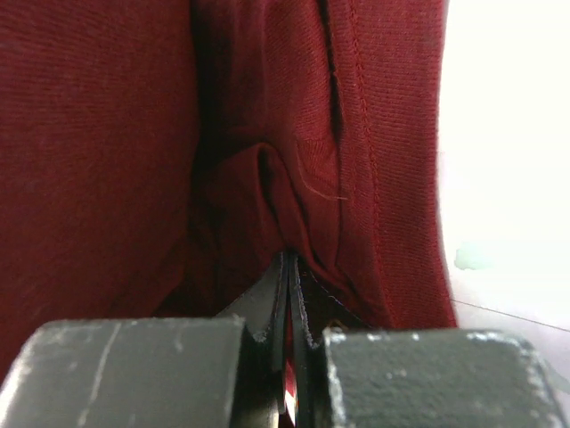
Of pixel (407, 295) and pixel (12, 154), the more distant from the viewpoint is pixel (407, 295).
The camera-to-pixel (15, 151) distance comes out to 0.06 m.
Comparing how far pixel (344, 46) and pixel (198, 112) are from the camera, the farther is pixel (198, 112).
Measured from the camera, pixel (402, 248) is 0.09 m away.
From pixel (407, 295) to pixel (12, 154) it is 0.09 m.
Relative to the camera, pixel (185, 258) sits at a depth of 0.14 m.
